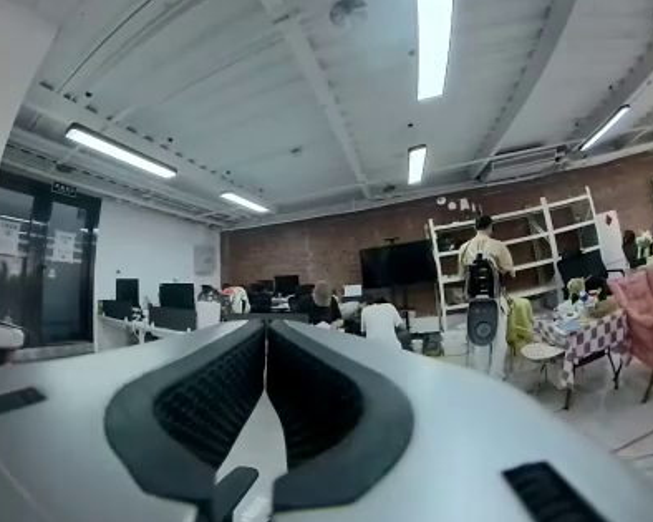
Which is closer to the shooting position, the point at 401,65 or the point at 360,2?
the point at 360,2

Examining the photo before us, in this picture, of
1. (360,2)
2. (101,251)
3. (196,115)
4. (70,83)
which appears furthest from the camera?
(101,251)

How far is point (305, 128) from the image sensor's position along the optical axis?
7.954 ft

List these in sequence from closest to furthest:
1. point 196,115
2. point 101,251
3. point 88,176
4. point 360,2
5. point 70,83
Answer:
1. point 360,2
2. point 70,83
3. point 196,115
4. point 88,176
5. point 101,251

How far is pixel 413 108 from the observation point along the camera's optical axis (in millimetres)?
2306

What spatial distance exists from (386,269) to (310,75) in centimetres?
355.1

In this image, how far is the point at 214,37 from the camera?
1102 mm

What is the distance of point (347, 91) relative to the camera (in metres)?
1.932

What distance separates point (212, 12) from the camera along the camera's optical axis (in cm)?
91.5

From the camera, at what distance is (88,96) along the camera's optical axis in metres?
1.201

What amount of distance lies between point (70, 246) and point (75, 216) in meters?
0.476

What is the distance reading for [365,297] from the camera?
15.149 ft

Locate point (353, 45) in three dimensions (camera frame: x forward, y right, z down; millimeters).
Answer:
(1407, 275, -1509)

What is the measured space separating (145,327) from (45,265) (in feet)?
5.971

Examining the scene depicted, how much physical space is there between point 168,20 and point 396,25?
1.540m

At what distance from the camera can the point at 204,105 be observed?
1768 millimetres

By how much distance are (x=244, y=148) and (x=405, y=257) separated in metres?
3.195

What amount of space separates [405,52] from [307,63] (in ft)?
2.716

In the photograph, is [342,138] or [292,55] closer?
[292,55]

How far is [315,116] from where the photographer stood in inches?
88.23

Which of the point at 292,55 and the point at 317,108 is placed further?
the point at 317,108

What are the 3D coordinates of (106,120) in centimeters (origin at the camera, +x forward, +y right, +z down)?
(155.9, -208.8, -127.8)

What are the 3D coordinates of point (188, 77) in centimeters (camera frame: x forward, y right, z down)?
(138.2, -102.8, -139.2)
